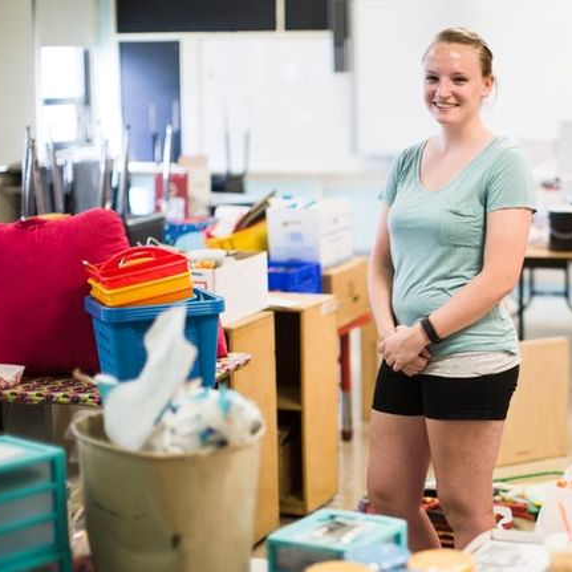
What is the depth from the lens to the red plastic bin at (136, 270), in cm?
296.9
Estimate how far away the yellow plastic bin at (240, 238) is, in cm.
468.4
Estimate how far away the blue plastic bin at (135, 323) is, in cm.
296.3
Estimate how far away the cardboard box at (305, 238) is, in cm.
470.3
